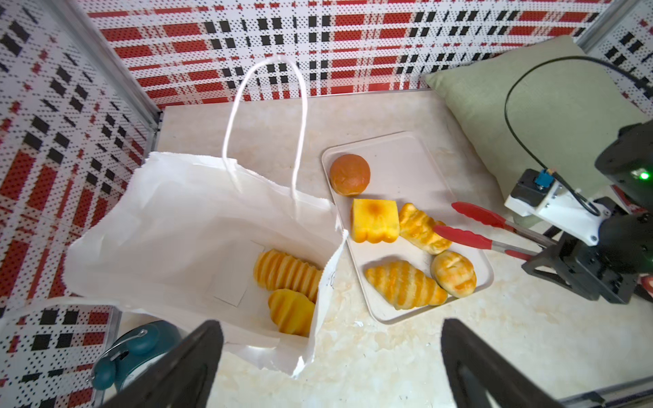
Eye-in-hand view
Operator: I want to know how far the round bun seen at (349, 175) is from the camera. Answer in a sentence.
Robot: The round bun seen at (349, 175) appears at a camera distance of 49.3 centimetres.
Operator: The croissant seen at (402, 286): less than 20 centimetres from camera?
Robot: no
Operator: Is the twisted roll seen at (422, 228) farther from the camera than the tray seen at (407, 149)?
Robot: no
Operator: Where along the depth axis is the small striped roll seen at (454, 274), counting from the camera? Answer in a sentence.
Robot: The small striped roll seen at (454, 274) is at a depth of 41.3 centimetres.
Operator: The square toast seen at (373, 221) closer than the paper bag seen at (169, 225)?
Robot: no
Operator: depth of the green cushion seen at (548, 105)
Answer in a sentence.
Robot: Relative to the camera, the green cushion seen at (548, 105) sits at a depth of 48.0 centimetres.
